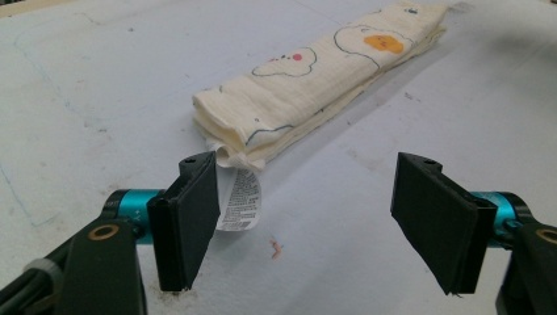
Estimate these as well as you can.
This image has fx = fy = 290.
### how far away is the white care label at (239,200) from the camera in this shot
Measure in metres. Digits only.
0.173

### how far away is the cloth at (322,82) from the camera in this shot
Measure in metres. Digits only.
0.217

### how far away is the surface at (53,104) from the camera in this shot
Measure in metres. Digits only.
0.218

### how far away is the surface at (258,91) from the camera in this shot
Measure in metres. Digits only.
0.208

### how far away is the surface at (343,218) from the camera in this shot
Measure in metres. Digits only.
0.176

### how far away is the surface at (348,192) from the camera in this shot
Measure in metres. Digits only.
0.189

